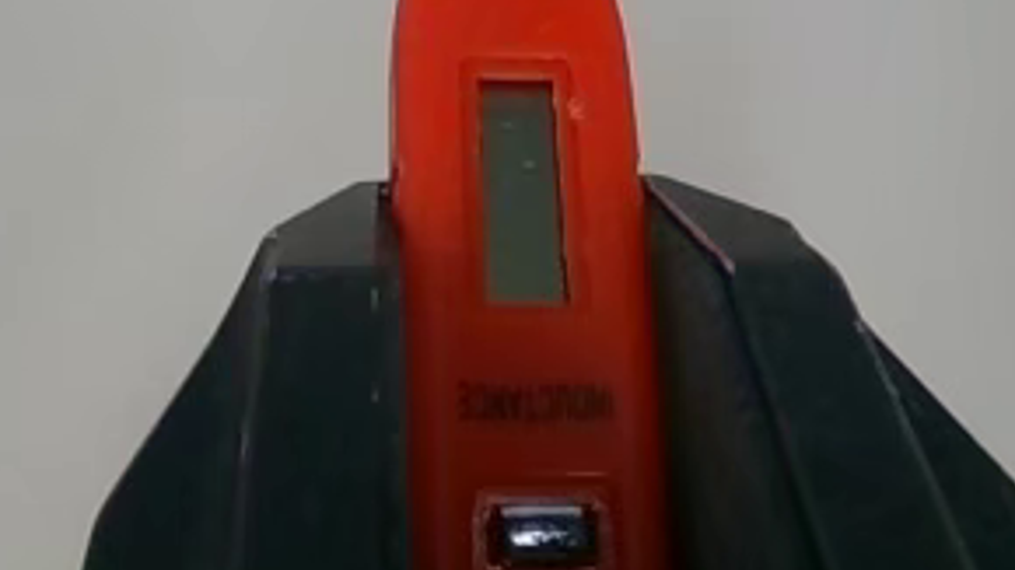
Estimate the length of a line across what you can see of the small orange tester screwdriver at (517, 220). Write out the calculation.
Actual size ≈ 1.5 cm
Endpoints: (397, 224), (642, 217)
Size in pixels = sqrt((642 - 397)^2 + (224 - 217)^2) = 245 px
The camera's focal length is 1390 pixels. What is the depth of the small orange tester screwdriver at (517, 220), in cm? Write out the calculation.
Depth = focal length * actual size / size in pixels = 1390 * 1.5 / 245 = 8.5 cm
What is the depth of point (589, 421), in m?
0.075
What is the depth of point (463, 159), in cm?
8.5
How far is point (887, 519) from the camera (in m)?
0.061
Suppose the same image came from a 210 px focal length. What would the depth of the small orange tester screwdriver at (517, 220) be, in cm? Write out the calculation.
Depth = focal length * actual size / size in pixels = 210 * 1.5 / 245 = 1.3 cm
